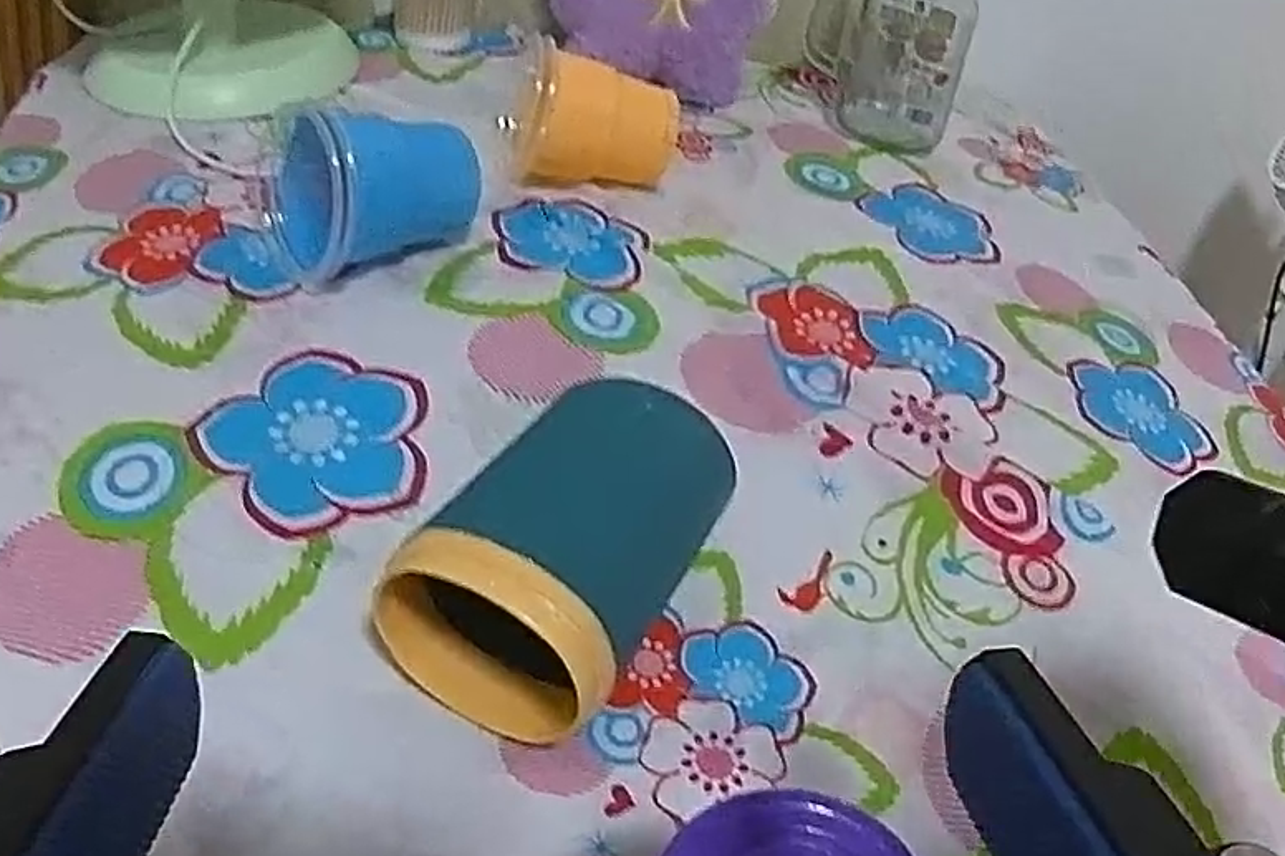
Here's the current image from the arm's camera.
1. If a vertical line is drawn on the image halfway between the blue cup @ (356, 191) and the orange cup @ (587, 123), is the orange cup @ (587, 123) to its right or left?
right
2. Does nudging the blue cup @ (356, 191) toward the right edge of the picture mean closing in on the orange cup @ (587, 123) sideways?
yes
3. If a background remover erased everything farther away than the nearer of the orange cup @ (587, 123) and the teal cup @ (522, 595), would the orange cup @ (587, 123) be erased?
yes
